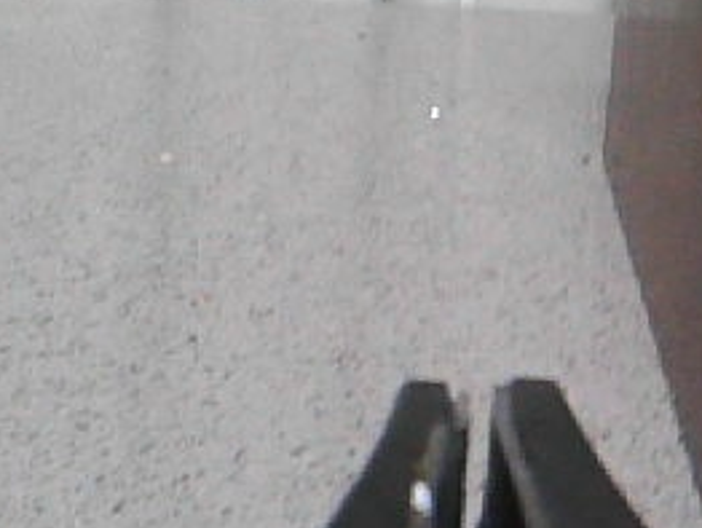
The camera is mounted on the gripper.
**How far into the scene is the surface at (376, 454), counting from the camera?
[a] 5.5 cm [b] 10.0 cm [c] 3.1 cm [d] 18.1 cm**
b

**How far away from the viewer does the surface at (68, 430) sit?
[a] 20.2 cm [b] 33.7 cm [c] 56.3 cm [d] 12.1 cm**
b

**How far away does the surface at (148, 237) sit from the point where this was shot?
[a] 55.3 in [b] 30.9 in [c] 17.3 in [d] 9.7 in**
c

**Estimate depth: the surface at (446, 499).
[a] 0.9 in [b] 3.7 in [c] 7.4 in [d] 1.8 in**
b

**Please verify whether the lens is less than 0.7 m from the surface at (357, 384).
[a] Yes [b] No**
a

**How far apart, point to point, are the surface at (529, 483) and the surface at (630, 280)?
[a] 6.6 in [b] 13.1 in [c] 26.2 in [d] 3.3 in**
b

